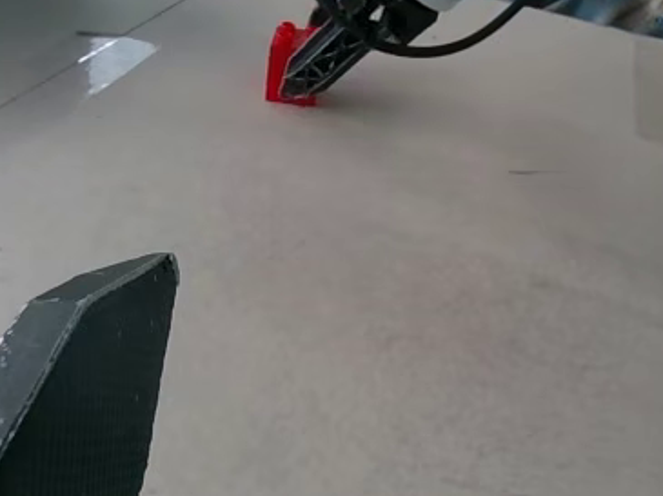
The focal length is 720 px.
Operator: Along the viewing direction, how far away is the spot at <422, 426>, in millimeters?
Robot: about 246 millimeters
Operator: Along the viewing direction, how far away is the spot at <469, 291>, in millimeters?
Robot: about 302 millimeters
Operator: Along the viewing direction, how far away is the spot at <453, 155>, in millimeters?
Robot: about 388 millimeters
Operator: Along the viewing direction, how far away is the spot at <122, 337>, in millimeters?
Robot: about 83 millimeters
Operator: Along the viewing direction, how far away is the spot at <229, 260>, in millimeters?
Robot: about 299 millimeters
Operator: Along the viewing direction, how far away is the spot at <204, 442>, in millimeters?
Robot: about 232 millimeters
